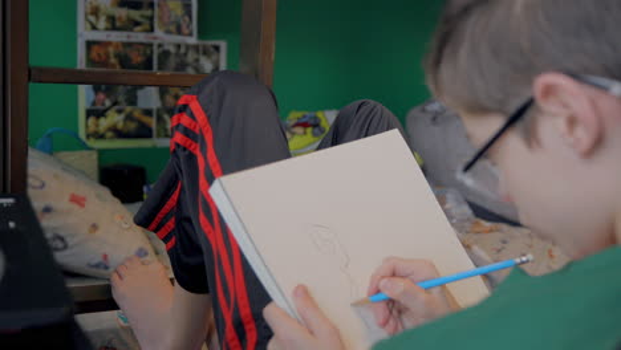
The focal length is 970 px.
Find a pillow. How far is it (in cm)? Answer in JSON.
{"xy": [81, 219], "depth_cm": 242.5}
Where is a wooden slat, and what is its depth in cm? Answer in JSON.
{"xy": [112, 77], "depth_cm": 232.6}
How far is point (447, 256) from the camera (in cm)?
181.8
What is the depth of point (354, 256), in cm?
174.1
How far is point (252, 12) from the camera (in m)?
2.42
